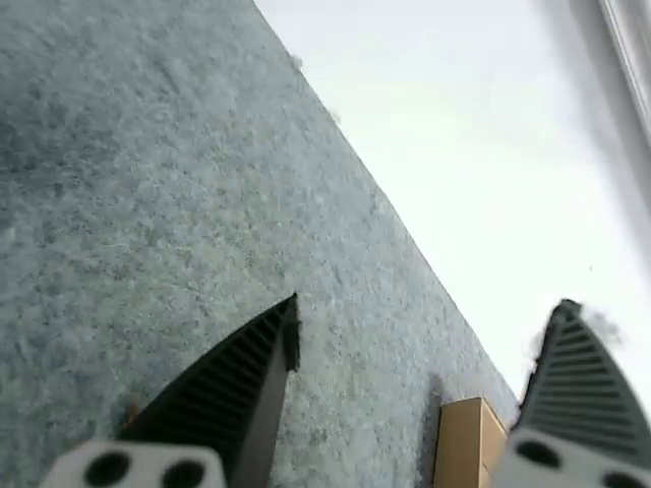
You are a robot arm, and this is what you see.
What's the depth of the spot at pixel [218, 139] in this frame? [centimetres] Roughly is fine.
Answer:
31 cm
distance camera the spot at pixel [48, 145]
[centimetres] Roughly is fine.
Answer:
21 cm
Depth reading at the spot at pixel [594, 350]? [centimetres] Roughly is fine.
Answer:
10 cm
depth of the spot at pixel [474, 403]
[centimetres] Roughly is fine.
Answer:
42 cm
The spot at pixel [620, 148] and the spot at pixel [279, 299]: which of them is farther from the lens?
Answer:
The spot at pixel [620, 148]
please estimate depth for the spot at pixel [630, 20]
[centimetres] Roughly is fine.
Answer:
34 cm
